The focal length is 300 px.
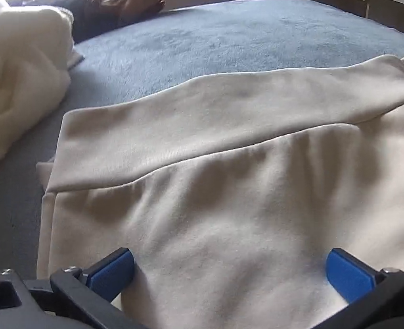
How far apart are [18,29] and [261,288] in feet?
1.38

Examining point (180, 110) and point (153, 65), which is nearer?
point (180, 110)

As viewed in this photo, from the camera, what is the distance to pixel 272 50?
16.62 inches

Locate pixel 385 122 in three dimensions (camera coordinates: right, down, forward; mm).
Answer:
(147, -36, 205)

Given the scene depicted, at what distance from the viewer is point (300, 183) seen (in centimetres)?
17.1

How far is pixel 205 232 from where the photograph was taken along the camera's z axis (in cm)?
15.0

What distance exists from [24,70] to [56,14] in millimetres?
137

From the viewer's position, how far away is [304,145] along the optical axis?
7.34 inches

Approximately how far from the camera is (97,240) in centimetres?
15.9

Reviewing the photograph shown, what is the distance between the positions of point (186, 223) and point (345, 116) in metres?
0.14

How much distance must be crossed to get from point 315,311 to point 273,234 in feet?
0.15

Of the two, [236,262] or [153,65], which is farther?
[153,65]

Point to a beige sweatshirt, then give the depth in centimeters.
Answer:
(268,189), 16.6 centimeters

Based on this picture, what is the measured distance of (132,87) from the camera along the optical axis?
35.1 cm

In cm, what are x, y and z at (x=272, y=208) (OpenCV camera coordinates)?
(3.9, 2.4, 15.8)

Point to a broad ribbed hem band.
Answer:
(228,114)

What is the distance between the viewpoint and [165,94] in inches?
9.30

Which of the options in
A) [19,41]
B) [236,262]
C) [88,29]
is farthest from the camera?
[88,29]

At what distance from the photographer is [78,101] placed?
34.2cm
